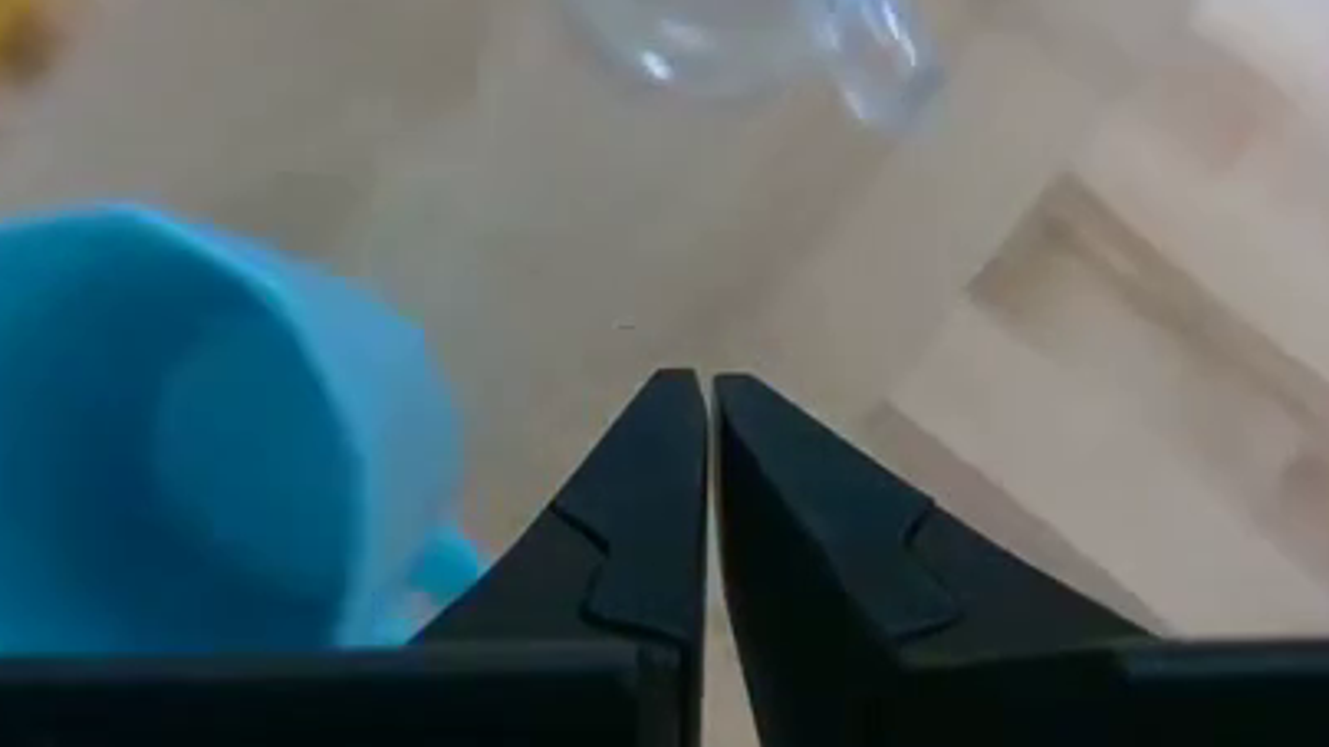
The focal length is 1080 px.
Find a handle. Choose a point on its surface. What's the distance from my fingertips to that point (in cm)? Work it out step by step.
Where the fingertips would meet: at (735, 419), depth ≈ 10.9 cm
Handle: at (879, 51), depth ≈ 24.4 cm
Ahead = object depth - fingertip depth = 24.4 - 10.9 = 13.5 cm
Right of the fingertips ≈ 4.6 cm
Down from the fingertips ≈ -6.0 cm
Distance = sqrt(ahead^2 + right^2 + down^2) = sqrt(13.5^2 + 4.6^2 + (-6.0)^2) = 15.5 cm
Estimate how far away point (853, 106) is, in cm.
24.4
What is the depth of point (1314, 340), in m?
0.377
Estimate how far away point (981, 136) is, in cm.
24.2
